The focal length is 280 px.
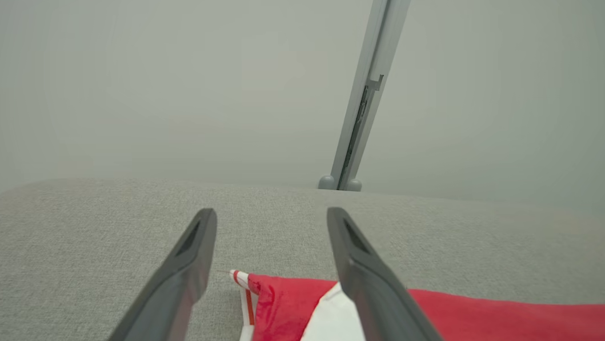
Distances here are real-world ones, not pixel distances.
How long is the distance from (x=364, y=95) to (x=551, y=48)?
0.438 meters

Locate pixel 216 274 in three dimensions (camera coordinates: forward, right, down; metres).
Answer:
(0.228, -0.073, 0.090)

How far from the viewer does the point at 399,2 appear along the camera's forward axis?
613mm

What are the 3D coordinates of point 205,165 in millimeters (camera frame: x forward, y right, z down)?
(705, -249, -12)

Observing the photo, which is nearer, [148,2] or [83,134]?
[148,2]

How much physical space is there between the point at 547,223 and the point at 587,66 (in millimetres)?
530

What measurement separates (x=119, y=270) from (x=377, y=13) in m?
0.654

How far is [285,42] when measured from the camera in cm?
61.6

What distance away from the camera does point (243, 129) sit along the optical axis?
2.234 ft

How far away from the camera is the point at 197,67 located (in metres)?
0.608

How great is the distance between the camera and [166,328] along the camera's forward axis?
5.8cm

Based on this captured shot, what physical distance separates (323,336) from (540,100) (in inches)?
33.80

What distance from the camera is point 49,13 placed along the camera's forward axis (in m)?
0.517

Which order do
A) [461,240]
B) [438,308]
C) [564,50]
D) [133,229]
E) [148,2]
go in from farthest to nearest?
[564,50]
[148,2]
[461,240]
[133,229]
[438,308]

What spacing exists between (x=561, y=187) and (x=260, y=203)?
0.971 meters

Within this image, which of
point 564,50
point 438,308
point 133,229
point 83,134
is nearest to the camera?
point 438,308

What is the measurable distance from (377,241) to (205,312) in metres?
0.197

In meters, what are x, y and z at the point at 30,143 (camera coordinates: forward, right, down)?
(0.608, -0.652, -0.068)

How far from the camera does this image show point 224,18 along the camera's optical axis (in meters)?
0.579

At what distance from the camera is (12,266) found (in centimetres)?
20.2

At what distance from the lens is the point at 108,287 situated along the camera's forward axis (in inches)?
7.80

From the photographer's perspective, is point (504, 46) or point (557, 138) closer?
point (504, 46)

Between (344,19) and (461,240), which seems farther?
(344,19)
